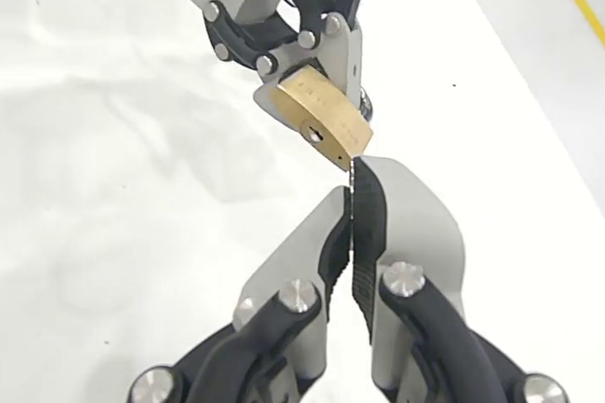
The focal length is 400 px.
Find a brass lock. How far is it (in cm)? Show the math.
Pixel: (326, 115)
Opposite edges: (281, 80), (365, 149)
Size in pixels = √((365 − 281)² + (149 − 80)²) = 109 px
Actual size ≈ 4.9 cm
Depth = focal length × actual size ÷ size in pixels = 400 × 4.9 ÷ 109 = 18.0 cm
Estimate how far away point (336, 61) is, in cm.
18.0
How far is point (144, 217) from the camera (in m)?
0.296
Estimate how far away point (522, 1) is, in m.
1.754
